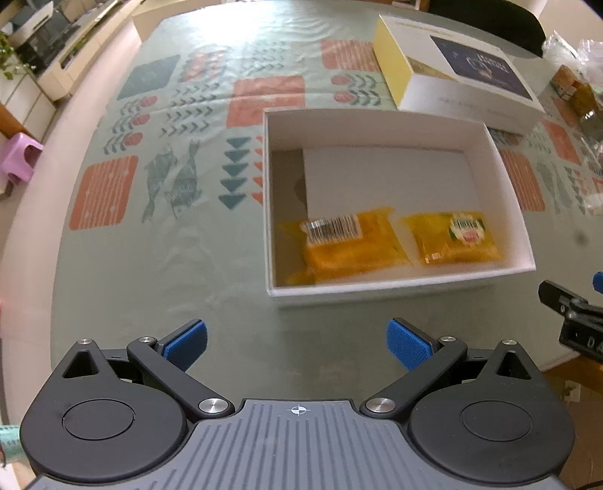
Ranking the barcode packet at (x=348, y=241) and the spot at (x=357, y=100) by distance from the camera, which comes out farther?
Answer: the spot at (x=357, y=100)
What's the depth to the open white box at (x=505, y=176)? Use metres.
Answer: about 0.226 m
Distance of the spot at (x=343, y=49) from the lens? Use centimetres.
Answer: about 37.1 cm
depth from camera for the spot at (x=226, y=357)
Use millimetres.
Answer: about 245 mm
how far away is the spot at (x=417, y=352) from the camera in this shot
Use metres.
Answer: about 0.105 m
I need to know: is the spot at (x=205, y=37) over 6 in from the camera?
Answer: yes
